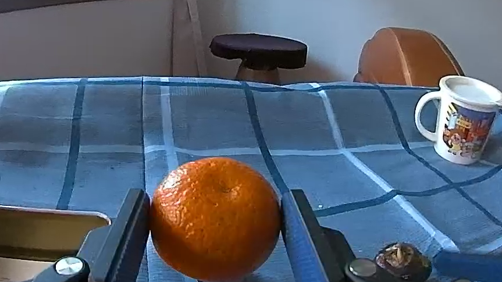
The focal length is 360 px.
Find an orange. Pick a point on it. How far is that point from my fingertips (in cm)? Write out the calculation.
Where the fingertips would meet: pixel (211, 198), depth ≈ 13.1 cm
Orange: pixel (213, 218), depth ≈ 10.7 cm
Forward = object depth - fingertip depth = 10.7 - 13.1 = -2.4 cm
Right of the fingertips ≈ 0.1 cm
Down from the fingertips ≈ 0.0 cm
Distance = √(forward² + right² + down²) = √((-2.4)² + 0.1² + 0.0²) = 2.4 cm
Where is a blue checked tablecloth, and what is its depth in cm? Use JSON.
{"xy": [354, 163], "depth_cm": 38.6}
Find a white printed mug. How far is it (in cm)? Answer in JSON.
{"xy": [462, 127], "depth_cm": 37.3}
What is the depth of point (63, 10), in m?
1.470
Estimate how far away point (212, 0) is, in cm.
266.6
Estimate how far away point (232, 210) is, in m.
0.108
